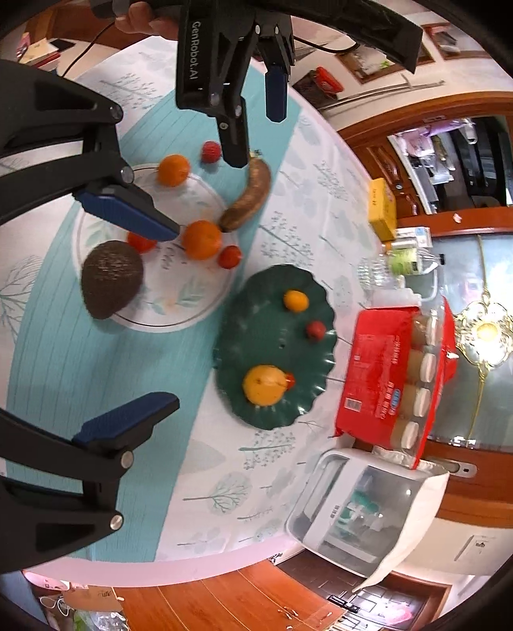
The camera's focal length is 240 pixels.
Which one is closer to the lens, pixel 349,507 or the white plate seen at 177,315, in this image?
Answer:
The closer one is the white plate seen at 177,315.
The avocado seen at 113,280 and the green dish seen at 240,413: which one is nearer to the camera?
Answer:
Looks like the avocado.
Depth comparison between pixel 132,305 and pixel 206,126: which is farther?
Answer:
I think pixel 206,126.
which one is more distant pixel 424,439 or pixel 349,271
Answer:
Farther: pixel 349,271
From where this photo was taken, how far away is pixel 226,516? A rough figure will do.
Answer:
Close to 31 cm.
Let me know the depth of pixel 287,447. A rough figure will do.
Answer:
Maybe 38 cm.
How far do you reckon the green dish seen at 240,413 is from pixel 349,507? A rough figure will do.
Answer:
Close to 34 cm.
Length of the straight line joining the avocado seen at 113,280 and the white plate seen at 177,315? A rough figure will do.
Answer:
Straight line: 10 cm.
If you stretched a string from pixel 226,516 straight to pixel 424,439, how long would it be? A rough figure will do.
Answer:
They're about 38 cm apart.
